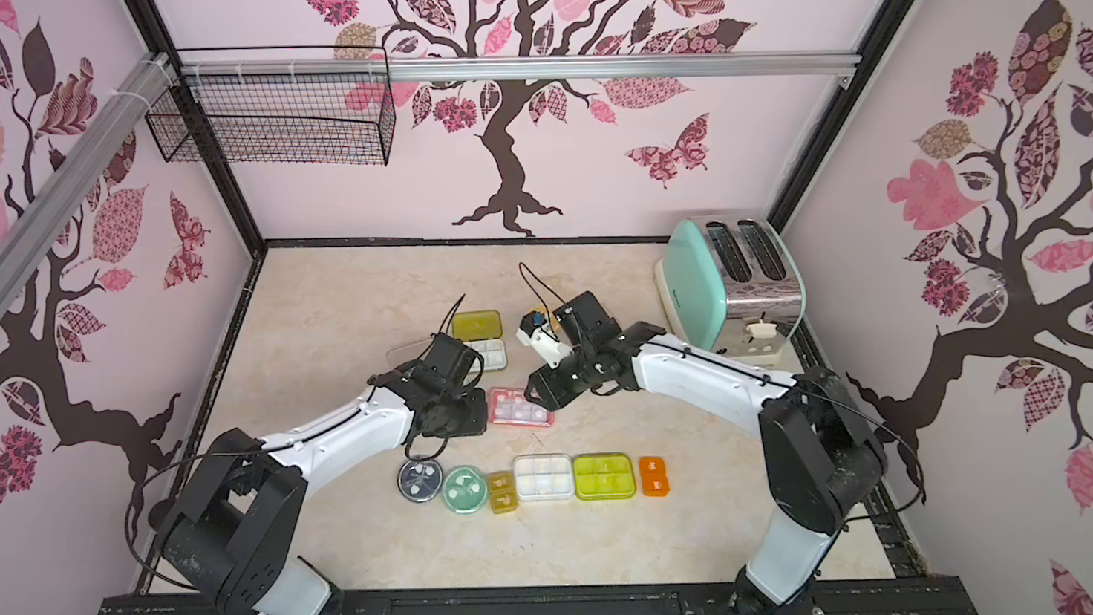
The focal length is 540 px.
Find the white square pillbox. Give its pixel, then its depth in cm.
(541, 476), 87.9 cm
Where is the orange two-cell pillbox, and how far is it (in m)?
(656, 482), 0.864 m
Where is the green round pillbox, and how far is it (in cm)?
(464, 488), 86.4 cm
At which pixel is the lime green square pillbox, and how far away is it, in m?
(597, 476), 0.881 m
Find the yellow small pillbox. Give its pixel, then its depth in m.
(504, 497), 0.845 m
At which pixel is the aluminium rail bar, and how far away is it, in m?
(836, 66), 0.947 m
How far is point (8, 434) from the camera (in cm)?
63.0
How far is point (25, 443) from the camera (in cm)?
65.2
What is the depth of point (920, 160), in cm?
84.6
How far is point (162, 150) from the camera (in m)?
0.86
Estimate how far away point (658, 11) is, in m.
0.90
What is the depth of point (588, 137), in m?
1.09
